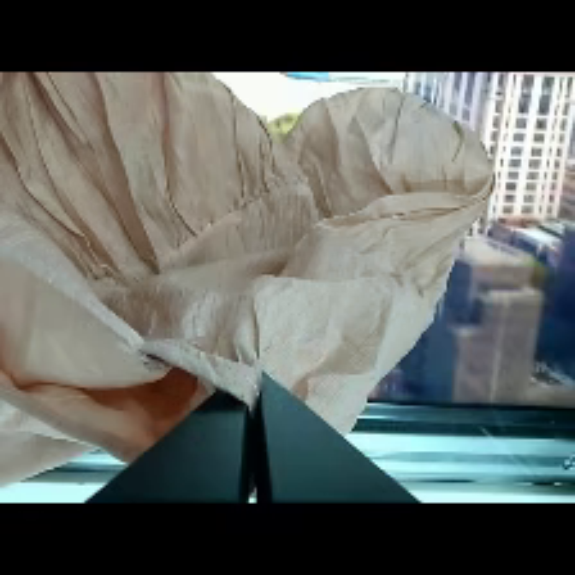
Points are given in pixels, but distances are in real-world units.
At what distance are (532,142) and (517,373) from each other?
0.18 meters

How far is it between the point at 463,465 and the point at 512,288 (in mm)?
150

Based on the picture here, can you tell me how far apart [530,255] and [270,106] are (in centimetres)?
22.8

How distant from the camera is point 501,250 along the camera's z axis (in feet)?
1.46

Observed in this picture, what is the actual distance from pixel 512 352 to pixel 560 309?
49mm

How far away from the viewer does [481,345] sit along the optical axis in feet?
1.52

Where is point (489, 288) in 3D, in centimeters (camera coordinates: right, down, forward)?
(18.4, -2.3, 45.2)

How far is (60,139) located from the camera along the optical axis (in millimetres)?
452

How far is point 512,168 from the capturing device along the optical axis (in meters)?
0.43

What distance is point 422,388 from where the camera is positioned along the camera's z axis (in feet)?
1.54

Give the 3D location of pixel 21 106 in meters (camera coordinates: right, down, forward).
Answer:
(-0.158, -0.147, 0.409)

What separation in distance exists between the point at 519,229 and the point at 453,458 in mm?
189

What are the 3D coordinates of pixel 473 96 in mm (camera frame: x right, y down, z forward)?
(163, -162, 430)

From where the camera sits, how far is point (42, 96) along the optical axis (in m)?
0.41

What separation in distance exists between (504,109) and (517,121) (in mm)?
14

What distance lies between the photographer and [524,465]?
1.600 feet

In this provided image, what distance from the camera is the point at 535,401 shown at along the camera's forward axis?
0.47 metres

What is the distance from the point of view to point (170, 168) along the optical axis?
18.33 inches
